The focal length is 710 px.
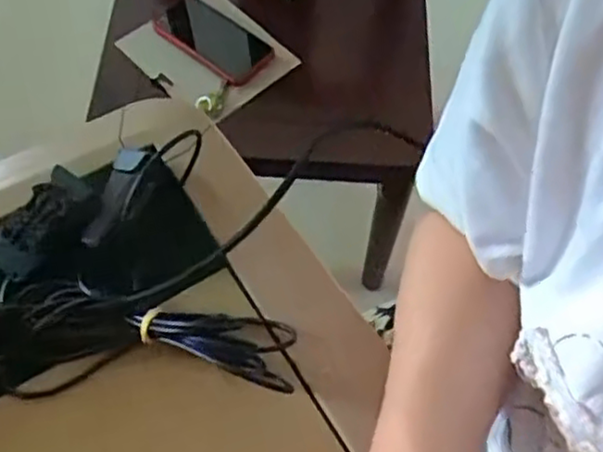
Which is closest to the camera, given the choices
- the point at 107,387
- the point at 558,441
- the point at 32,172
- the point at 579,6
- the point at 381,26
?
the point at 579,6

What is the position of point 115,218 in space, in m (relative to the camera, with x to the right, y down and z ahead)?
(-0.117, -0.005, 0.445)

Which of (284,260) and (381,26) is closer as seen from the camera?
(284,260)

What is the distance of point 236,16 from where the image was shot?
897 mm

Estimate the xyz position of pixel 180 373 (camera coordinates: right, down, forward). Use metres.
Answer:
(-0.074, 0.089, 0.434)

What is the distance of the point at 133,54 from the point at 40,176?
490mm

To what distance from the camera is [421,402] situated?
0.34m

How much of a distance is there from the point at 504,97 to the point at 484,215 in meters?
0.07

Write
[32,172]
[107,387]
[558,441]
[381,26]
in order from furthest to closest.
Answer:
[381,26], [32,172], [107,387], [558,441]

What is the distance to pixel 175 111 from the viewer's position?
0.53 meters

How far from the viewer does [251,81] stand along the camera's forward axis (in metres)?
0.94

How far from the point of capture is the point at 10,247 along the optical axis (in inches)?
17.76

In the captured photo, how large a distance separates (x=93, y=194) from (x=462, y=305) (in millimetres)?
243

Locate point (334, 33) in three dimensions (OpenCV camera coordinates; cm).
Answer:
(4.9, -28.3, 104.1)

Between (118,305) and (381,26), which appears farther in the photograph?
(381,26)

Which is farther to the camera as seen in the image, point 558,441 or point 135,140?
point 135,140

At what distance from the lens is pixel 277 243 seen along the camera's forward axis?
0.46 m

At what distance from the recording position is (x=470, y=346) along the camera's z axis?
1.232 feet

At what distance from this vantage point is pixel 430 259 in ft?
1.33

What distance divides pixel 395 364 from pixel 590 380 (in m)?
0.10

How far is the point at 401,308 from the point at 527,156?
123 millimetres

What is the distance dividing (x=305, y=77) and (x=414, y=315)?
0.67m

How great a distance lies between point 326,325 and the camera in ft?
1.50
